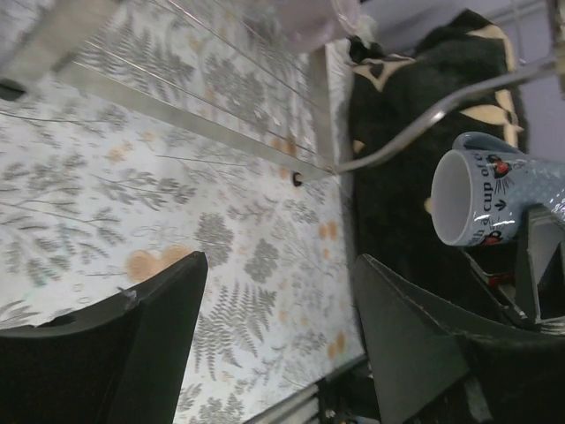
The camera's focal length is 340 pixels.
Sideways bump of the grey-blue cup with the gripper: trailing edge is left or right, camera view?
Left.

Is the strip of image to the left of the grey-blue cup narrower than the strip to its right?
No.

From the camera's own point of view, is the floral cloth at (x=112, y=193) toward its left or right?
Left.

